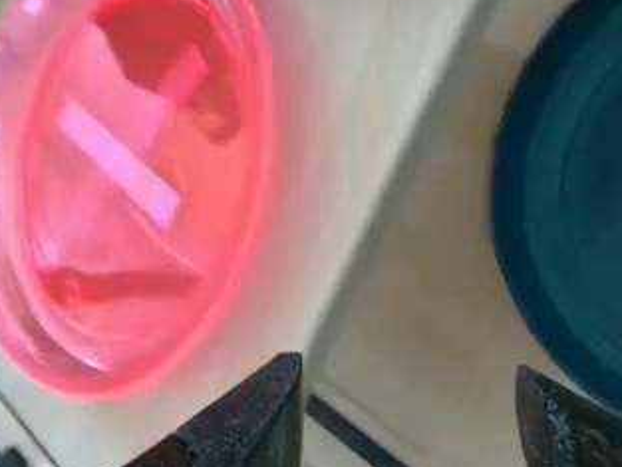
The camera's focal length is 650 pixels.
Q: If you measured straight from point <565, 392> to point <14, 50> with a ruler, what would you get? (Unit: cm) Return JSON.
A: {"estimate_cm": 23.7}
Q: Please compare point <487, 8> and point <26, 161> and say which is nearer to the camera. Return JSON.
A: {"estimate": "point <487, 8>"}
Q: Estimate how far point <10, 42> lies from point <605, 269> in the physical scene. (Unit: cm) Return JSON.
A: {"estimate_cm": 24.6}
